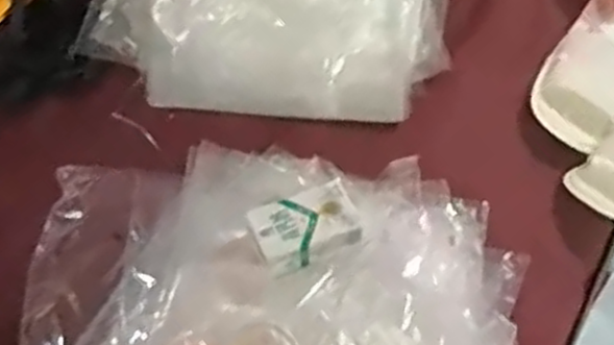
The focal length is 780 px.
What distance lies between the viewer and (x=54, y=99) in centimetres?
87.2

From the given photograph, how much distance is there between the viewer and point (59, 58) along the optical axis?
2.872 feet

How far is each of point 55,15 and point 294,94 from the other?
0.287m

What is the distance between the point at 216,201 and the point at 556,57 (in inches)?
17.79

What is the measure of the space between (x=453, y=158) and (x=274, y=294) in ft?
0.868

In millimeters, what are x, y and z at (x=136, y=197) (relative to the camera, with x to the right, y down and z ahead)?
(-178, 26, 812)

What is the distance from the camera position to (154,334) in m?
0.756

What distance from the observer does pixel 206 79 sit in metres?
0.904

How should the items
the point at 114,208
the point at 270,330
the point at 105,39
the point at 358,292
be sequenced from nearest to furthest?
the point at 270,330 < the point at 358,292 < the point at 114,208 < the point at 105,39

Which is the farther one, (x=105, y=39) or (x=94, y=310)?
(x=105, y=39)

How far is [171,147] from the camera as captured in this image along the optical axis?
88.9 centimetres

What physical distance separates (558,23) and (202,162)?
0.489m

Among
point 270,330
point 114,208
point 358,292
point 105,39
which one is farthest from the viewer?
point 105,39

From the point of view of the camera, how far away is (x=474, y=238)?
0.792 m

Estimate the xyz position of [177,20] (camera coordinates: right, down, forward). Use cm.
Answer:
(-15.0, -17.6, 91.0)

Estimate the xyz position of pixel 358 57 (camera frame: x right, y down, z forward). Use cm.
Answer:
(6.0, -13.5, 93.0)

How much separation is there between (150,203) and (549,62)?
0.504 metres

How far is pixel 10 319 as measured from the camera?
2.454 feet

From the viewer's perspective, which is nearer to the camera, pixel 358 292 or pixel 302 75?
pixel 358 292

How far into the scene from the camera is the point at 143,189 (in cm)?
81.5

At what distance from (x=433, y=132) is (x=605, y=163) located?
194 millimetres

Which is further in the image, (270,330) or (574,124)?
(574,124)

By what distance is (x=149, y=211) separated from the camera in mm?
809
